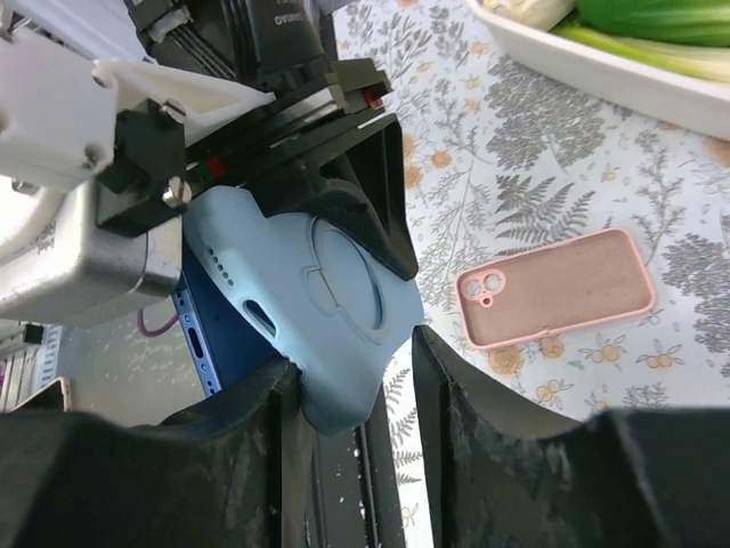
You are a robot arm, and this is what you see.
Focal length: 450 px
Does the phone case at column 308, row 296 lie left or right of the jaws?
I'm going with left.

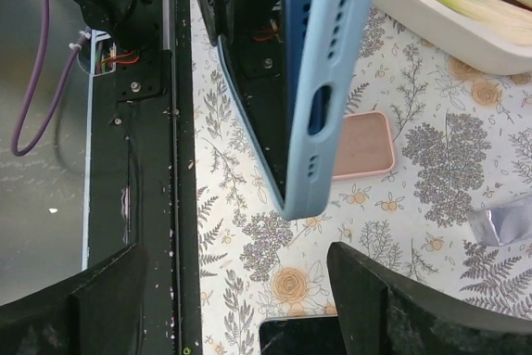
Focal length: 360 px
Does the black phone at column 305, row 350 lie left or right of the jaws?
I'm going with right.

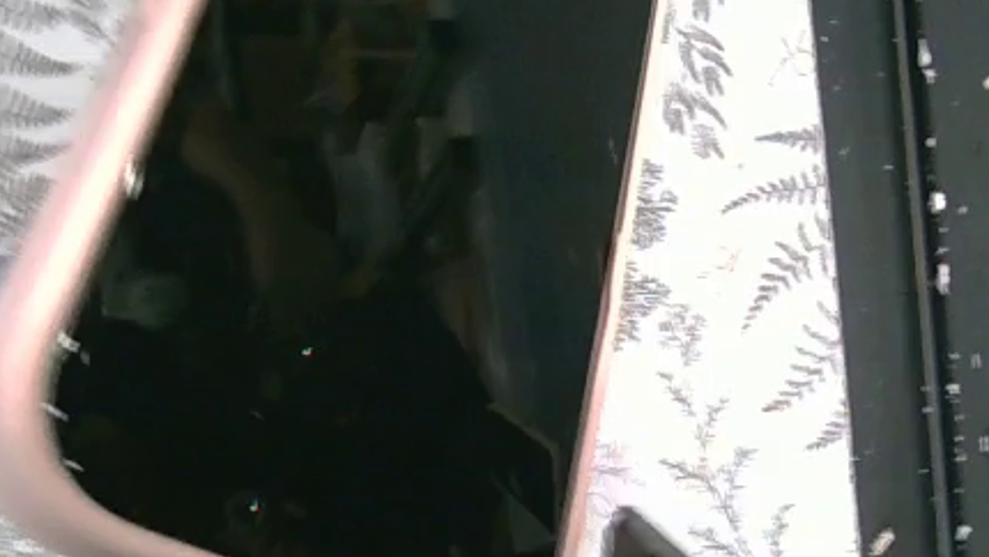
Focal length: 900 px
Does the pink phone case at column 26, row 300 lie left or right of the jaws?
I'm going with left.

